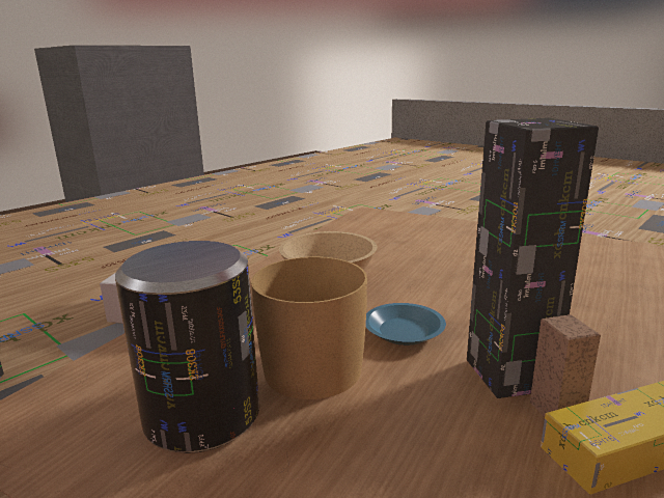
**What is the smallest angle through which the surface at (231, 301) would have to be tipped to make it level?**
about 90 degrees

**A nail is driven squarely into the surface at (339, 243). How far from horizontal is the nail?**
about 28 degrees

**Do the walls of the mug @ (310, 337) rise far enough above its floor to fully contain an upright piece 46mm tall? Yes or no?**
yes

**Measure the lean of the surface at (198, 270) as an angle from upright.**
about 90 degrees

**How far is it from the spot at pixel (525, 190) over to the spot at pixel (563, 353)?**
about 98mm

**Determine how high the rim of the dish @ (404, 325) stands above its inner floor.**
about 8mm

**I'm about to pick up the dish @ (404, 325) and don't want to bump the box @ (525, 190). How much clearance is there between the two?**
about 27mm

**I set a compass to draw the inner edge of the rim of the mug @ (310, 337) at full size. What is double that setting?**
about 77mm

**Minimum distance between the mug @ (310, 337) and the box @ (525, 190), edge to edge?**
about 77mm

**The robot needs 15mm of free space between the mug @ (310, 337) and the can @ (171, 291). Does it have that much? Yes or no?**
no

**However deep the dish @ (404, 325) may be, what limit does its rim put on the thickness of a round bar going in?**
about 60mm

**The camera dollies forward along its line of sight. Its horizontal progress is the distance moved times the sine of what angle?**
about 70 degrees

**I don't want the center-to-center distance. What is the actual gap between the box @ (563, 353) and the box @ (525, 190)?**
about 7mm

